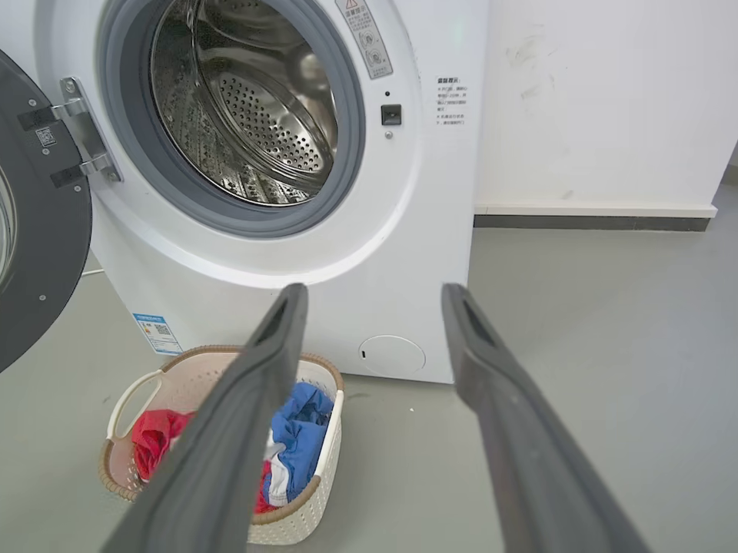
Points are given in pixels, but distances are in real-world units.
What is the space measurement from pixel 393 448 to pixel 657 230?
968 millimetres

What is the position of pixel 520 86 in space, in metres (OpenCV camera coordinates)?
(0.360, -0.453, 0.898)

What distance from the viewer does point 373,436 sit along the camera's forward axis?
2.113 feet

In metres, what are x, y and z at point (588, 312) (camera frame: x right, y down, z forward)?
(0.476, 0.080, 0.826)

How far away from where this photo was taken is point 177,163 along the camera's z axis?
57.5 cm

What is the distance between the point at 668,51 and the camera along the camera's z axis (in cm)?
80.4

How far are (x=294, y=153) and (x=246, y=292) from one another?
1.329ft

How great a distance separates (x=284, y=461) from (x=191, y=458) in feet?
1.594

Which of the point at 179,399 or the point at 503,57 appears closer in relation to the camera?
the point at 179,399

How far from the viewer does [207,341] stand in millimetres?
721

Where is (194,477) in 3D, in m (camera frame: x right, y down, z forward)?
(-0.030, 0.034, 0.064)

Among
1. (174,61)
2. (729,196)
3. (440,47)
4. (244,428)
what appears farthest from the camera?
(729,196)

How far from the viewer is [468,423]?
0.648 m

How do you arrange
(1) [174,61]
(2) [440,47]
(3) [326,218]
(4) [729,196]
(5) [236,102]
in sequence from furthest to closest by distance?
(4) [729,196] → (5) [236,102] → (1) [174,61] → (3) [326,218] → (2) [440,47]

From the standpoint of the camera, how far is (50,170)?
0.468m

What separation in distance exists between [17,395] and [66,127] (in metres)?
0.638

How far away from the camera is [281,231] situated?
1.808 feet

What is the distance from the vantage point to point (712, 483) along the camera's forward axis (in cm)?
53.4

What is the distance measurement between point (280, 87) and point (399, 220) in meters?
0.501

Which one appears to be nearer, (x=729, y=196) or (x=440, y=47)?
(x=440, y=47)

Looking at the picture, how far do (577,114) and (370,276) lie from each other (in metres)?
0.734

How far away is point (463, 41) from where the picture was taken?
354 mm

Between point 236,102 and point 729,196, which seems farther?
point 729,196
